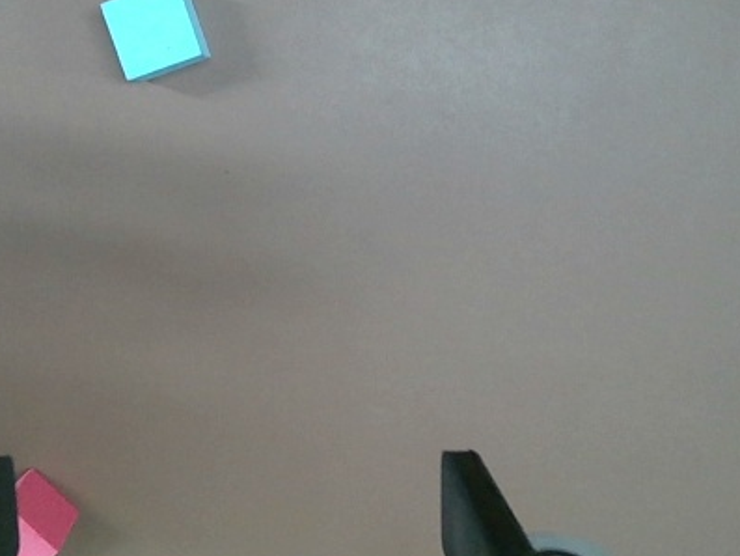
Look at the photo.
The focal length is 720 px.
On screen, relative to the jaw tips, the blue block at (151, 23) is higher.
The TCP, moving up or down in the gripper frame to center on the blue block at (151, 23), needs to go 14.4 centimetres up.
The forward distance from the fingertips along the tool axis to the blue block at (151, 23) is 37.9 centimetres.
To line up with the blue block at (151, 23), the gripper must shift left.
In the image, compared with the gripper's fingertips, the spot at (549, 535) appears lower.
